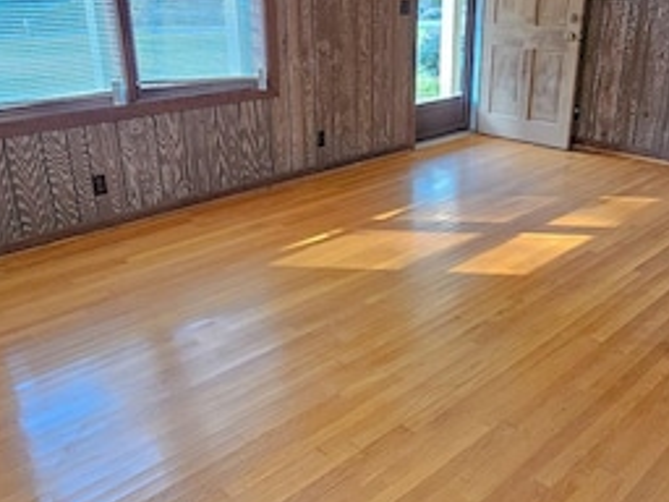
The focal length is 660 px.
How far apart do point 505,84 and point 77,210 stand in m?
3.75

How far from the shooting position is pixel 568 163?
511 cm

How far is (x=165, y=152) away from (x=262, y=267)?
1.15 metres

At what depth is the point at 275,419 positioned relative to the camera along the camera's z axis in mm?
2248

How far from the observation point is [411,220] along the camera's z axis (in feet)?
13.0

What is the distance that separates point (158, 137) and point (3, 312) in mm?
1423

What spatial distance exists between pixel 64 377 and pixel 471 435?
59.4 inches

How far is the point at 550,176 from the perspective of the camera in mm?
4801

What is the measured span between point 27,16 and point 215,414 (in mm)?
2328

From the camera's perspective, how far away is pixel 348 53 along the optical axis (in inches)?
188

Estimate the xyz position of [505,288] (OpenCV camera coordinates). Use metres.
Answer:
(0.82, 0.18, 3.10)

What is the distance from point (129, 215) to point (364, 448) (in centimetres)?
244

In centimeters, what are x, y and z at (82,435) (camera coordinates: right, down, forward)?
(-81, 60, 220)

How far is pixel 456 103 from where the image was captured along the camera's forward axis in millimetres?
6035

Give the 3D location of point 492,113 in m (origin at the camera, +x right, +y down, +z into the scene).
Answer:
(1.45, -1.25, 5.89)

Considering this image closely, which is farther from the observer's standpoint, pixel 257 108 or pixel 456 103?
pixel 456 103

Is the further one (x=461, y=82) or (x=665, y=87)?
(x=461, y=82)

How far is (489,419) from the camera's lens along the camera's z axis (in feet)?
7.26

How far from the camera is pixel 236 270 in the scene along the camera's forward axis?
11.0 ft

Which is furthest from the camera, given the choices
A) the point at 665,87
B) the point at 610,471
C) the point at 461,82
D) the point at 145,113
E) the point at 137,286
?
the point at 461,82

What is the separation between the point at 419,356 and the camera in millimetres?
2583

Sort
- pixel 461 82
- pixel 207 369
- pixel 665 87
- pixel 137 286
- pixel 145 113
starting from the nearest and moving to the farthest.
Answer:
pixel 207 369
pixel 137 286
pixel 145 113
pixel 665 87
pixel 461 82

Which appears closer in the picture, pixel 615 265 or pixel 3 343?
pixel 3 343
